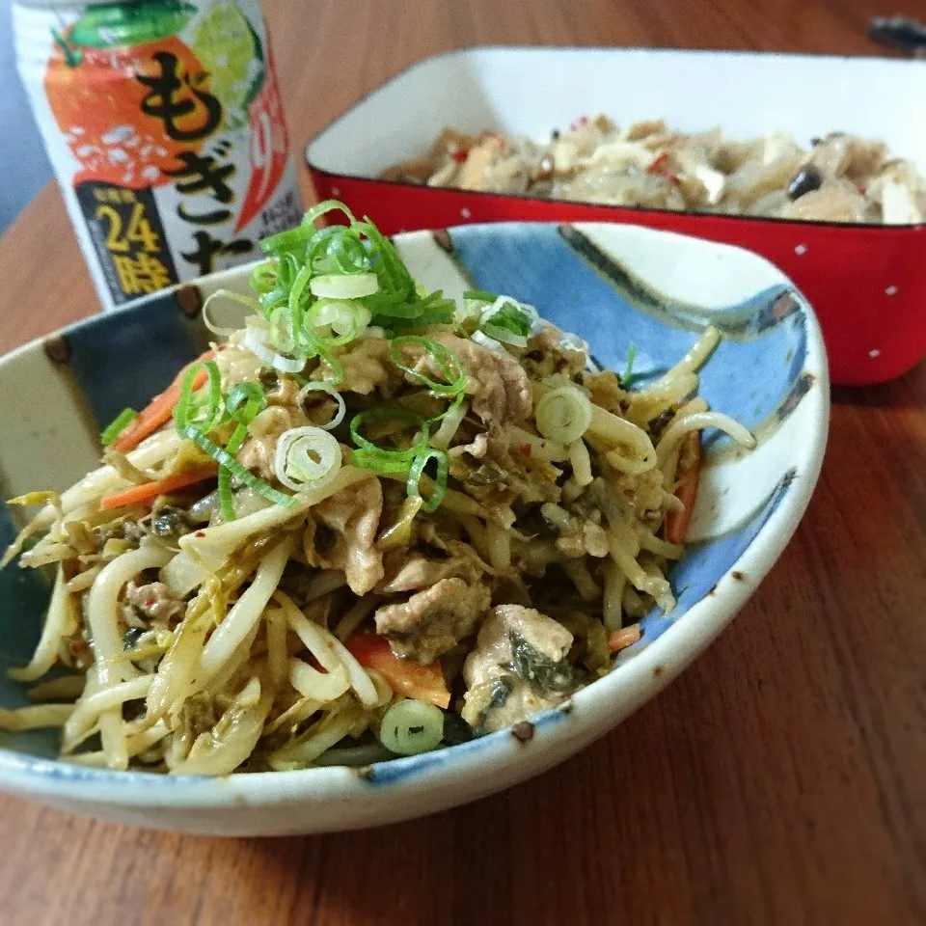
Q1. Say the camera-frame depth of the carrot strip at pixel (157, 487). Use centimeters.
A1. 26.2 cm

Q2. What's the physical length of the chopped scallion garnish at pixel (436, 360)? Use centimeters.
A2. 1.7 cm

